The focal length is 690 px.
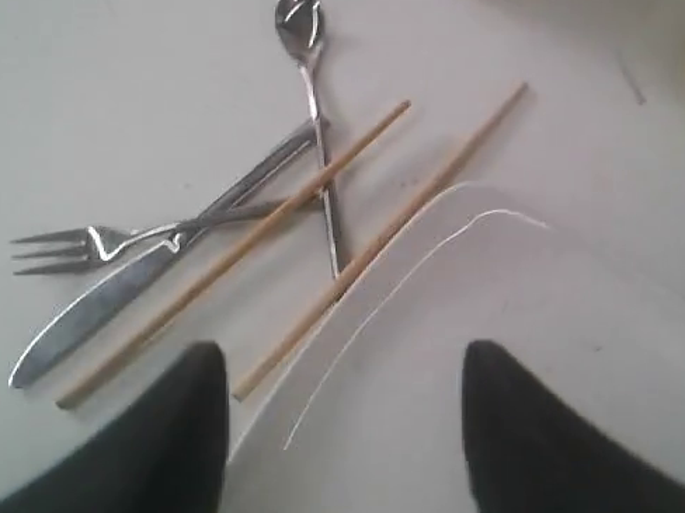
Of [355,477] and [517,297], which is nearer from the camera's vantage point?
[355,477]

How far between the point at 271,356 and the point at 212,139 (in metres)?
0.13

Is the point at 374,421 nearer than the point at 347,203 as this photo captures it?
Yes

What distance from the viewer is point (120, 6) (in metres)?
0.40

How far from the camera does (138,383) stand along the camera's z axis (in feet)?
1.12

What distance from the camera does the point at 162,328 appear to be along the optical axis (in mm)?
351

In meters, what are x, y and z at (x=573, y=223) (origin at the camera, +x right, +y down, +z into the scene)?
(0.126, -0.018, 0.380)

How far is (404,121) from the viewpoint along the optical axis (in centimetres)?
39.5

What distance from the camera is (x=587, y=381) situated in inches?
13.85

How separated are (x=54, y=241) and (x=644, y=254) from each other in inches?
12.42

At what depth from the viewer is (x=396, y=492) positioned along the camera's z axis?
0.08m

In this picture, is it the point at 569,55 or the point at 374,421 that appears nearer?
the point at 374,421

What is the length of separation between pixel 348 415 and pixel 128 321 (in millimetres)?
277

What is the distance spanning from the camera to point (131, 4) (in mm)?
405

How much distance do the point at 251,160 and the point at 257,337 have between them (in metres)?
0.10

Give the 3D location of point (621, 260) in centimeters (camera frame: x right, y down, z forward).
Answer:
(14.9, 0.2, 37.3)

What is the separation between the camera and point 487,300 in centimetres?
36.0

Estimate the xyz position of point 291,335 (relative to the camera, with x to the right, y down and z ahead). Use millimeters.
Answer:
(-25, 39, 344)

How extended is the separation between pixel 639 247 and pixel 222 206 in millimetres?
228

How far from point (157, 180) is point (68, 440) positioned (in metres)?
0.14

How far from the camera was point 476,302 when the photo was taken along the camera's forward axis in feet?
1.18
